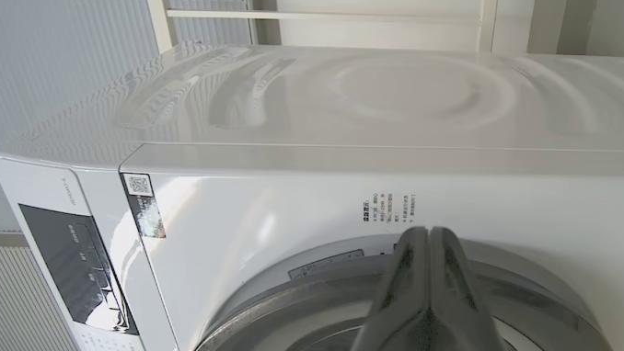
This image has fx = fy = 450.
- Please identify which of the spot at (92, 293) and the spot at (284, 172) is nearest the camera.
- The spot at (284, 172)
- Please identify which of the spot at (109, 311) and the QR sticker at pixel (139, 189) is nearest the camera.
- The QR sticker at pixel (139, 189)
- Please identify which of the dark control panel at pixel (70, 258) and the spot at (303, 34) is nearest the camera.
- The dark control panel at pixel (70, 258)
